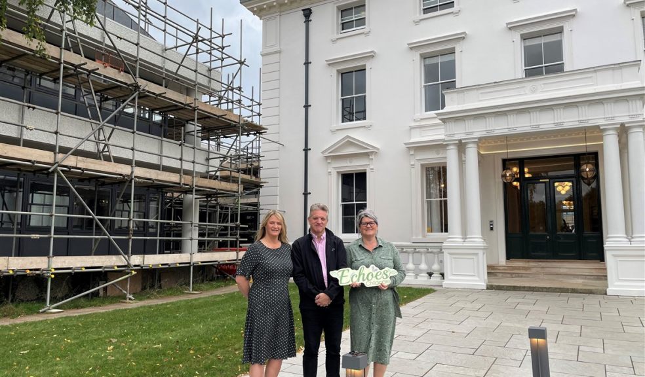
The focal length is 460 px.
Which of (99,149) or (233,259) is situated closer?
(99,149)

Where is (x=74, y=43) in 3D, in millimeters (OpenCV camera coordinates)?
(-6803, -3981, 12703)

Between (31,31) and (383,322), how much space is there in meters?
8.08

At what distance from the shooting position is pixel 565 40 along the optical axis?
13.7 m

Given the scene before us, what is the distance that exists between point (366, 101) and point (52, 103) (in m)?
9.69

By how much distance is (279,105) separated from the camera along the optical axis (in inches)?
712

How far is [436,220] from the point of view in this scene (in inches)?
593

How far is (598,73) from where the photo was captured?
11719 millimetres

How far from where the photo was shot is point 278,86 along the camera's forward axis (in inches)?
718

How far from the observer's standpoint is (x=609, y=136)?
11.4 meters

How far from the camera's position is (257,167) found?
18609 mm

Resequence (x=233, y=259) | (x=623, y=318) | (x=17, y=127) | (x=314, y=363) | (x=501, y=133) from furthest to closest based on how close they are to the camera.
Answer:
(x=233, y=259) > (x=501, y=133) > (x=17, y=127) > (x=623, y=318) > (x=314, y=363)

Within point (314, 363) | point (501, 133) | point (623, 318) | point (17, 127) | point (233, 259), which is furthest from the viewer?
point (233, 259)

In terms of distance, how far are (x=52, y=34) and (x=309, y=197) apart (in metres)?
9.33

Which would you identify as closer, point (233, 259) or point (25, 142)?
point (25, 142)

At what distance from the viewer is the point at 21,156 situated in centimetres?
920

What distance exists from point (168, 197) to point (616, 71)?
15.2 meters

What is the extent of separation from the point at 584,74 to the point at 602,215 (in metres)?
4.04

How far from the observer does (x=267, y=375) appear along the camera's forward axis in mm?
4238

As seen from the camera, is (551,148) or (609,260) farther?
(551,148)

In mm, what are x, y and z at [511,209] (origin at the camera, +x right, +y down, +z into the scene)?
(5874, 662, 14391)

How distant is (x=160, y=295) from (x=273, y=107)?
345 inches

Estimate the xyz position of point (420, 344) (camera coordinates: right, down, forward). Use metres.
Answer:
(1.40, 2.23, 6.61)
